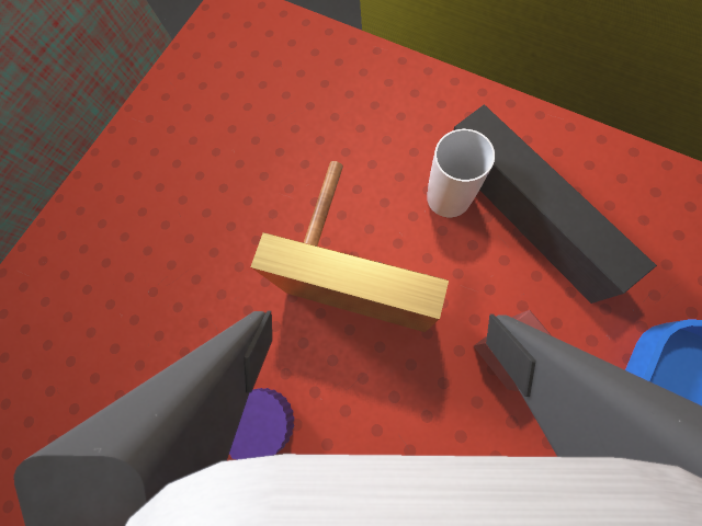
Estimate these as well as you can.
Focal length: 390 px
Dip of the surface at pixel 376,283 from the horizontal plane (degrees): 0°
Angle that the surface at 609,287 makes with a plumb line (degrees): 1°
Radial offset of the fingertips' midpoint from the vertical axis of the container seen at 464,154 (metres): 0.142 m
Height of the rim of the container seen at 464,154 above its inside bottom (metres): 0.066 m
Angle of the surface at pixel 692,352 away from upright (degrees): 90°
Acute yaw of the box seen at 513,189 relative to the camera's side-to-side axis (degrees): 52°
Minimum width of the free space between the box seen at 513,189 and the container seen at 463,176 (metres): 0.004 m
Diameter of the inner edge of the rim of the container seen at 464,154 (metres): 0.039 m
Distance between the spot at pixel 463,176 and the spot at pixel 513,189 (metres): 0.052 m
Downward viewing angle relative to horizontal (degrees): 74°
